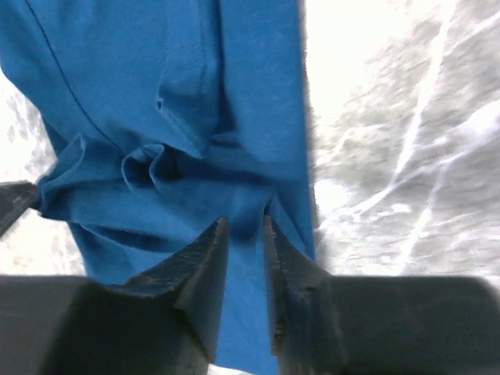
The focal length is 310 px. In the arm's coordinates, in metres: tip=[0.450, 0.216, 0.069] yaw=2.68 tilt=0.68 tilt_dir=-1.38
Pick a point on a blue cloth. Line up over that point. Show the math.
Blue cloth: pixel (169, 101)
Where the gripper would land: (272, 200)
Error right in the picture ≈ -0.051 m
Error up in the picture ≈ 0.055 m
Picture right, in the arm's axes = (cos(yaw), sin(yaw)) = (cos(2.68), sin(2.68)) = (-0.895, 0.445)
Picture up, in the arm's axes = (-sin(yaw), cos(yaw)) = (-0.445, -0.895)
Move = error right * picture right + error up * picture up = -0.051 * (-0.895, 0.445) + 0.055 * (-0.445, -0.895) = (0.021, -0.072) m
Target = tip + move = (0.450, 0.216) + (0.021, -0.072) = (0.471, 0.144) m
Length of the move = sqrt(0.021^2 + (-0.072)^2) = 0.075 m
Lined up before moving (within 0.02 m)? 0.075 >= 0.02, so no
